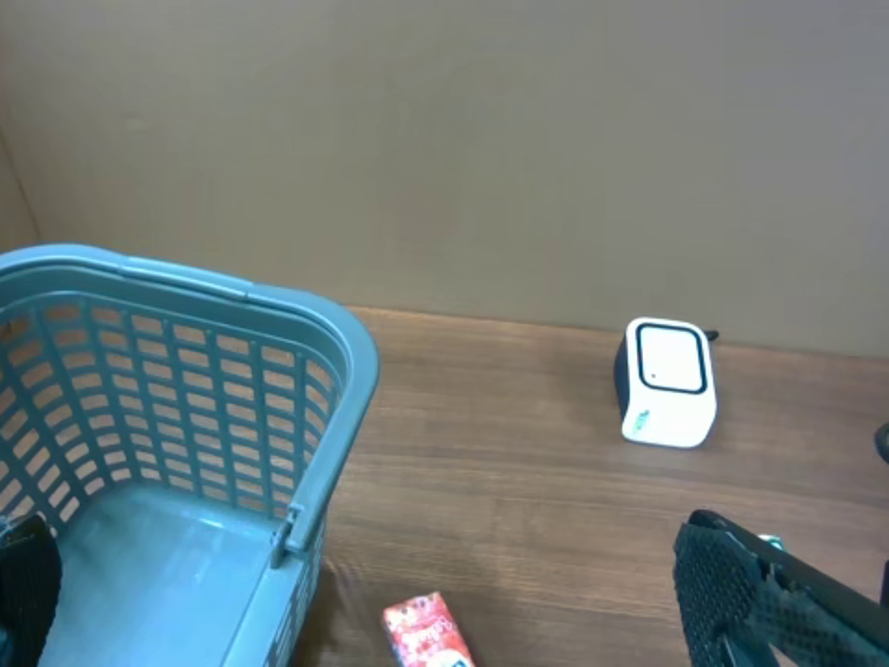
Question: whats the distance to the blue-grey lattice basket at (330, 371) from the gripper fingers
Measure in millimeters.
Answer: 273

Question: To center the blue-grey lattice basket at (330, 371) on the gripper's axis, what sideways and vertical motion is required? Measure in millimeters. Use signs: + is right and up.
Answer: (-24, -109)

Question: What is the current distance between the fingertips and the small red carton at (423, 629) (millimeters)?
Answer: 441

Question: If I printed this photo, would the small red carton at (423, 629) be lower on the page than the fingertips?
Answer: yes

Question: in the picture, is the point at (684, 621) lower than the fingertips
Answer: yes

